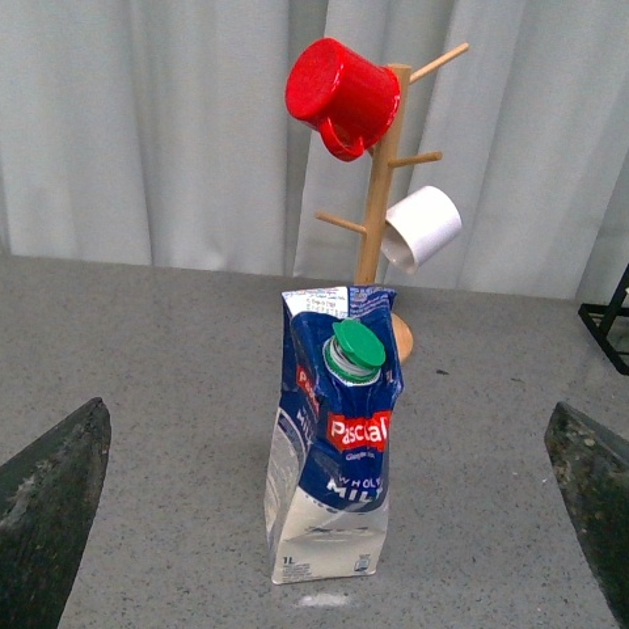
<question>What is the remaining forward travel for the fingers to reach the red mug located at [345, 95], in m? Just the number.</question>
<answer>0.358</answer>
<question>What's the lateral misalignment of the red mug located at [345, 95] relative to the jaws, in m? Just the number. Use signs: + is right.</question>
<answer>0.044</answer>
